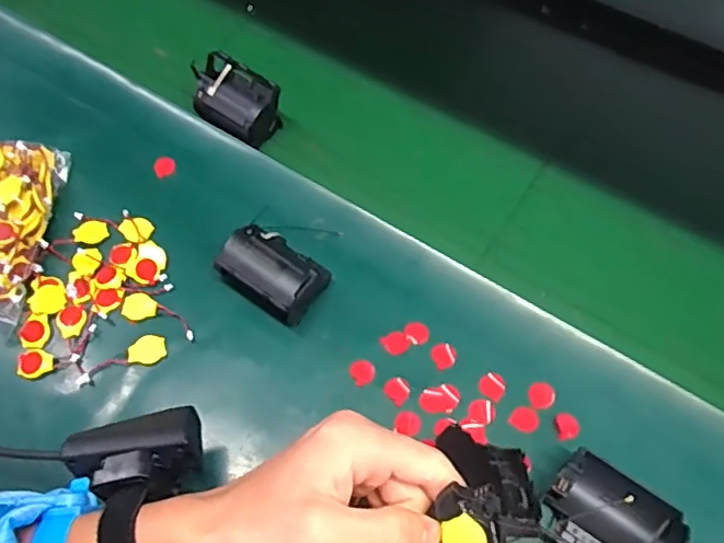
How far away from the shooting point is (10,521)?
27.4cm

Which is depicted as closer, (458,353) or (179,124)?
(458,353)

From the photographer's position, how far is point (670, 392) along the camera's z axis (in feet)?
1.331

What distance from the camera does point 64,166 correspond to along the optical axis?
1.523ft

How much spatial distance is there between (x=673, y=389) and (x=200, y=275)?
320 mm

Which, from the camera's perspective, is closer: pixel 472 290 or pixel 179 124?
pixel 472 290

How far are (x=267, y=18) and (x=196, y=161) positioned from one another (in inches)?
10.08

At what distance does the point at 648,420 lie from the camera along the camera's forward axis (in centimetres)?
39.8

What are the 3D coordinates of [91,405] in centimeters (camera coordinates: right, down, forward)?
(-17.6, 8.7, 38.5)

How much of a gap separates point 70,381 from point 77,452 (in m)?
0.098

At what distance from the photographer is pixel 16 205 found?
0.419 m

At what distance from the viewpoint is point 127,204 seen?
45.9 cm

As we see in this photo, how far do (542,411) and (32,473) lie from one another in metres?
0.330

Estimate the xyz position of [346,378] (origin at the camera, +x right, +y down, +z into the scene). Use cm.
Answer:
(-1.2, 7.1, 40.5)

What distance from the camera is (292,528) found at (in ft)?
0.843

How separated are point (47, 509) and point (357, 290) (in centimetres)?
23.2

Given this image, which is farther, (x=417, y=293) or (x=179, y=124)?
(x=179, y=124)

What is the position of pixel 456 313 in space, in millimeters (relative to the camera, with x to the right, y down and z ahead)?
(62, 30, 430)

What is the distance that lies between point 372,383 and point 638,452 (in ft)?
0.545

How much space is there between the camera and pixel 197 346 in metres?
0.408

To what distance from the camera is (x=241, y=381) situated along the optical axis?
397 mm
